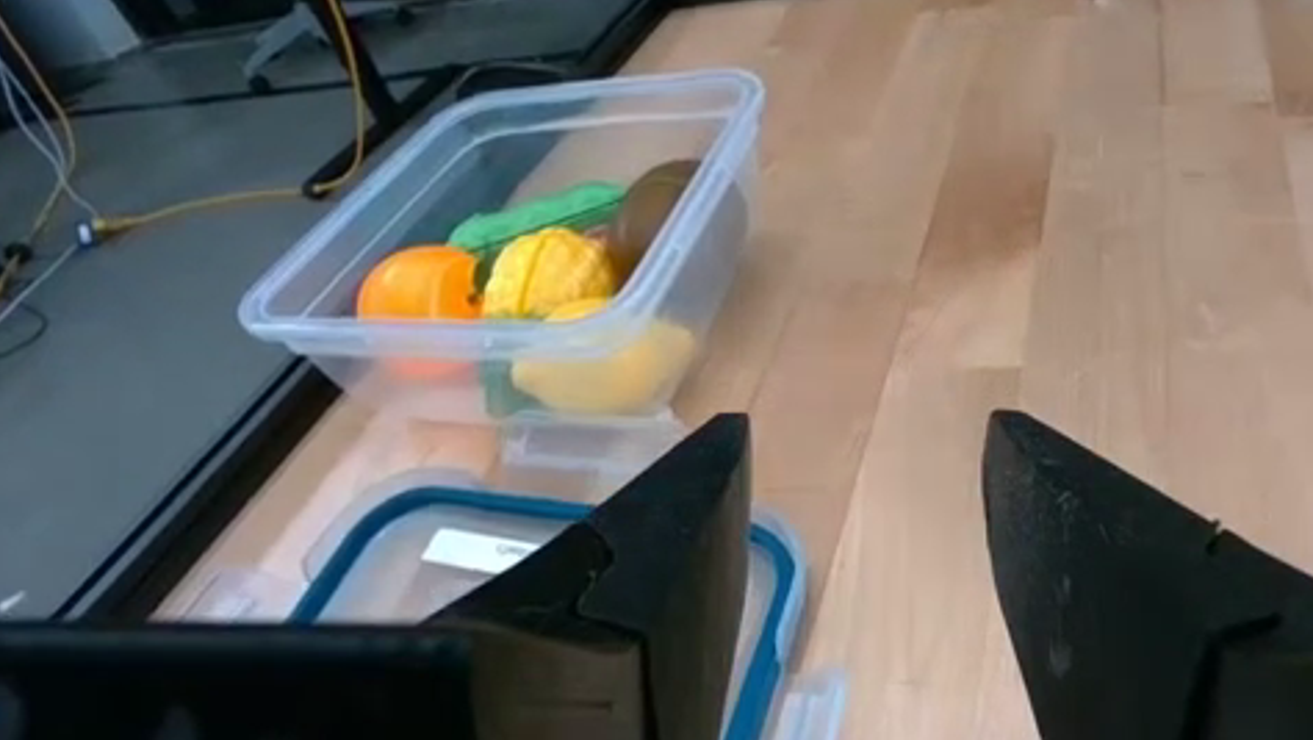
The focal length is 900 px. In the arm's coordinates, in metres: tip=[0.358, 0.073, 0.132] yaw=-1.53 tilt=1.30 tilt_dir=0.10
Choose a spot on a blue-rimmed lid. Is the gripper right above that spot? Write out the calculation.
Blue-rimmed lid: at (452, 555)
Going straight down, the gripper lands: below the picture
Gap right in the picture: about -0.152 m
Gap up in the picture: about 0.108 m
Picture right, in the arm's axes = (cos(yaw), sin(yaw)) = (cos(-1.53), sin(-1.53)) = (0.041, -0.999)
Picture up, in the arm's axes = (-sin(yaw), cos(yaw)) = (0.999, 0.041)
Move = gap right * picture right + gap up * picture up = -0.152 * (0.041, -0.999) + 0.108 * (0.999, 0.041) = (0.102, 0.156) m
New position = tip + move = (0.358, 0.073) + (0.102, 0.156) = (0.460, 0.229) m
Distance to move = sqrt(0.102^2 + 0.156^2) = 0.186 m
Lined up (within 0.02 m)? 0.186 >= 0.02, so no
